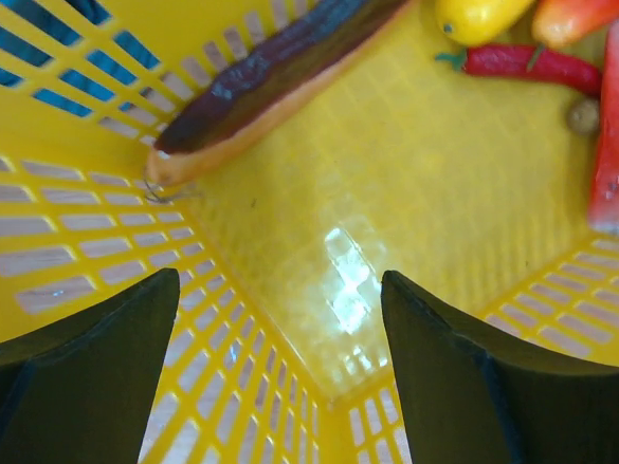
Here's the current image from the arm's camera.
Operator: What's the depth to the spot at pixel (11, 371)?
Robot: 2.4 inches
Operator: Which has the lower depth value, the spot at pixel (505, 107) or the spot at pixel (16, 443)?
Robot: the spot at pixel (16, 443)
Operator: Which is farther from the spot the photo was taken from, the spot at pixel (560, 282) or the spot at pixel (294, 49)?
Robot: the spot at pixel (560, 282)
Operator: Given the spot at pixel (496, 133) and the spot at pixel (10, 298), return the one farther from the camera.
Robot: the spot at pixel (496, 133)
